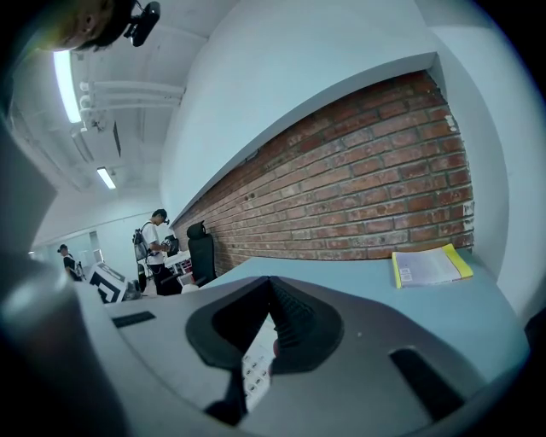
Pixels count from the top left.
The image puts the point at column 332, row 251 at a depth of 57.0 cm.
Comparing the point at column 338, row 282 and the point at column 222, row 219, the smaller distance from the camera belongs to the point at column 338, row 282.
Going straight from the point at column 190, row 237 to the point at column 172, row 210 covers 152.2 cm.
